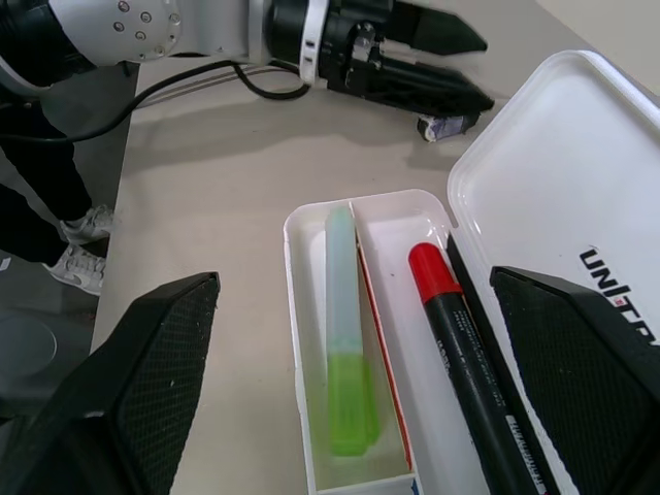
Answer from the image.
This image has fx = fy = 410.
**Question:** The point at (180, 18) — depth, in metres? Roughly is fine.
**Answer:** 0.22 m

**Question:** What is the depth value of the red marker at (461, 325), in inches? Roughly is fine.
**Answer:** 7 in

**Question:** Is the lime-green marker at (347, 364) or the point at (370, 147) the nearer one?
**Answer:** the lime-green marker at (347, 364)

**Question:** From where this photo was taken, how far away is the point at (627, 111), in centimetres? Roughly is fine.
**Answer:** 14 cm

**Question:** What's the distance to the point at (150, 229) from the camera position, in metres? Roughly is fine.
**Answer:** 0.24 m

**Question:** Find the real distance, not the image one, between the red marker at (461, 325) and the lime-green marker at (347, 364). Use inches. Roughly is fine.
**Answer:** 2 in

